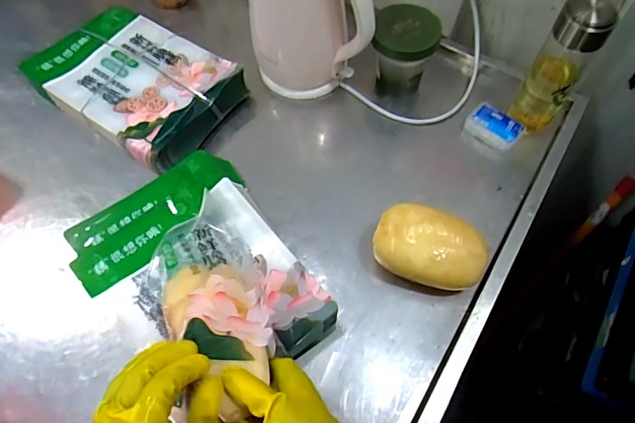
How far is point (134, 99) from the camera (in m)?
0.664
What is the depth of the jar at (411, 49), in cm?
67.4
